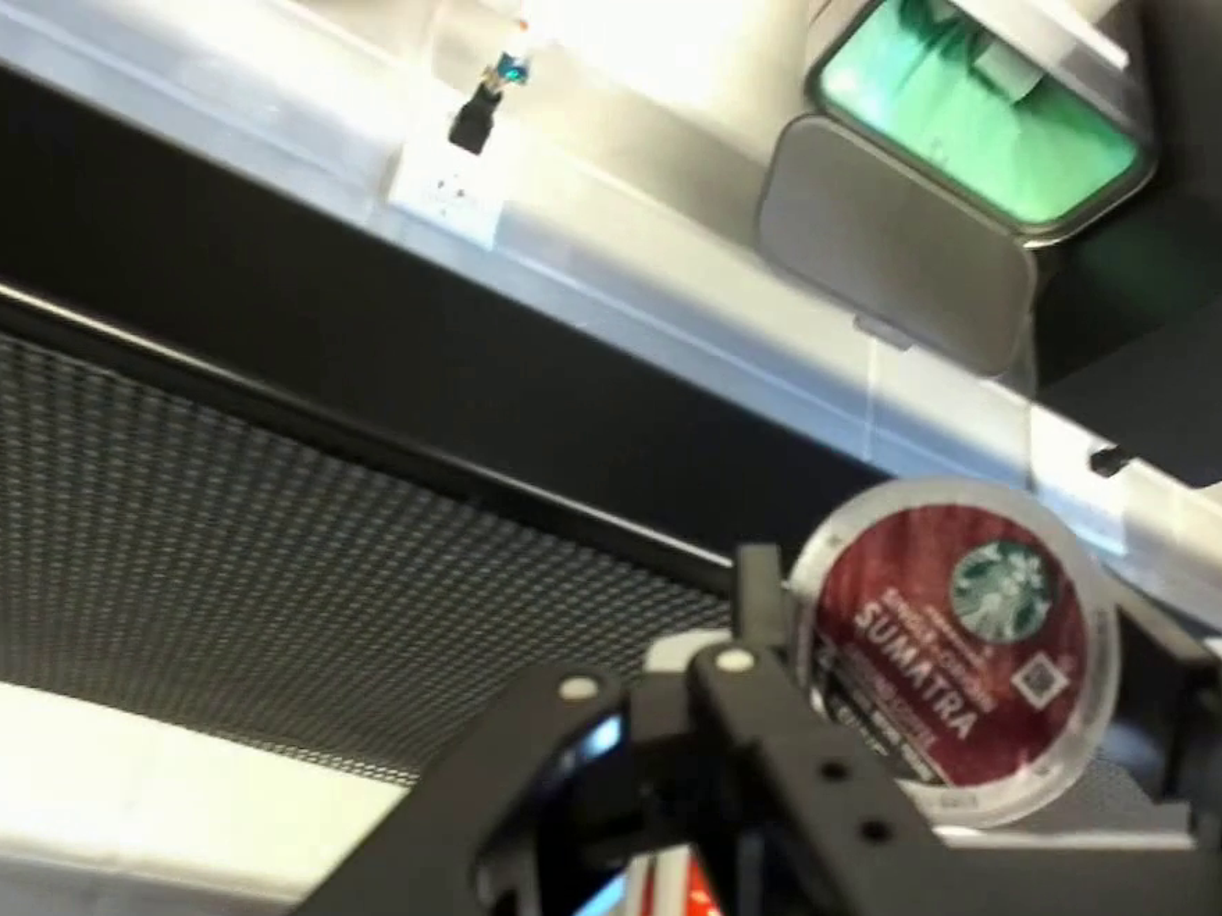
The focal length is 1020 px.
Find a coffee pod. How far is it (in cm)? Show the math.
Pixel: (965, 638)
Opposite edges: (834, 511), (1088, 762)
Size in pixels = √((1088 − 834)² + (762 − 511)²) = 357 px
True size ≈ 5.0 cm
Distance from the camera = focal length × true size ÷ size in pixels = 1020 × 5.0 ÷ 357 = 14.3 cm
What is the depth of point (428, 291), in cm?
23.4
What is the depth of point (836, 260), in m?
0.673
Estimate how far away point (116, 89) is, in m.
0.554
